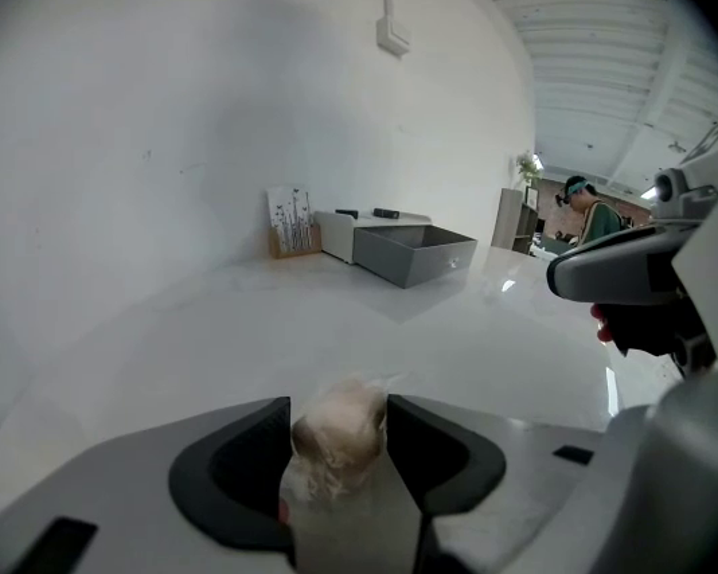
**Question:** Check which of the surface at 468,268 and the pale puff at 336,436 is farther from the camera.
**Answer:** the surface at 468,268

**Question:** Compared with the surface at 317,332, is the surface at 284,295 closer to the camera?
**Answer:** no

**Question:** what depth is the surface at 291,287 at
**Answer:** 27.3 cm

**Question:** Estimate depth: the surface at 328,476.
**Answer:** 6.5 cm

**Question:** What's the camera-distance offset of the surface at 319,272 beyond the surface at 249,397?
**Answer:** 21.1 cm

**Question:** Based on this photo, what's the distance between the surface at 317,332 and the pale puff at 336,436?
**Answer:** 12.2 cm

